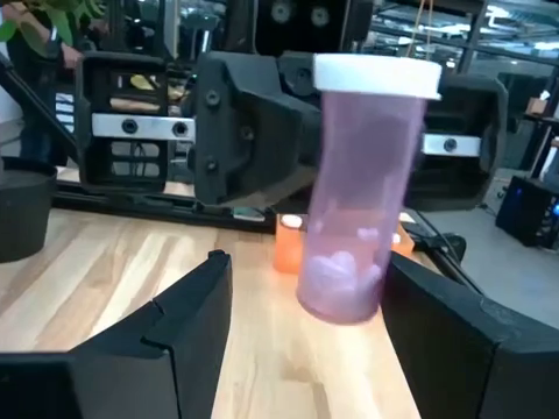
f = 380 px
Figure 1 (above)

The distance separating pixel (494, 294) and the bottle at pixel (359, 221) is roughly 2.498m.
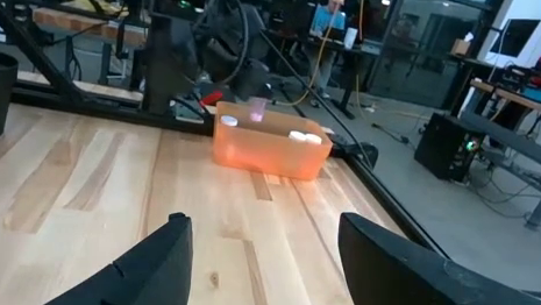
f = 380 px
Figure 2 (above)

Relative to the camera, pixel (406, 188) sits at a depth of 2.944m.
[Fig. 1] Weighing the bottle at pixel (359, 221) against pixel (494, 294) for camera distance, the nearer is the bottle at pixel (359, 221).
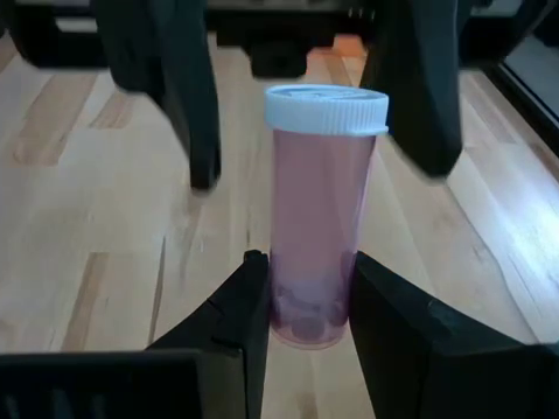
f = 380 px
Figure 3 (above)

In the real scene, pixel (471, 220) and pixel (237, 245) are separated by 0.180m, point to point.
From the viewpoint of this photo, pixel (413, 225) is 0.283m away.
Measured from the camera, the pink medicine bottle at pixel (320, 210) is 0.082m away.
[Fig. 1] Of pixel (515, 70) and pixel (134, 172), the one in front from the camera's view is pixel (134, 172).
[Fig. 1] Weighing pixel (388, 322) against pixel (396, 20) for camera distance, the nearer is pixel (388, 322).
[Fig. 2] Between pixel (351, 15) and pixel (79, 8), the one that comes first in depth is pixel (79, 8).
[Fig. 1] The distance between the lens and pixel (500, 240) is 3.020m.
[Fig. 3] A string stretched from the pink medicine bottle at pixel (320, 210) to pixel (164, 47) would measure 0.048m.
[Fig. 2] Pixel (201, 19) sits 0.474m from the camera.
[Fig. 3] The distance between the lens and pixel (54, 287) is 0.219m.
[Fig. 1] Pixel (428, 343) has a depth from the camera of 0.079m.
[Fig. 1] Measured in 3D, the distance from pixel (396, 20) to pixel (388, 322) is 5.029m.
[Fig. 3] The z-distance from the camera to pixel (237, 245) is 0.254m.
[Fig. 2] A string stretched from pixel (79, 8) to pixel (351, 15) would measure 3.531m.
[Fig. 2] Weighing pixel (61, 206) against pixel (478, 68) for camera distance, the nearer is pixel (61, 206).
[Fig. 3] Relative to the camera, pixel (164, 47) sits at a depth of 0.082m.
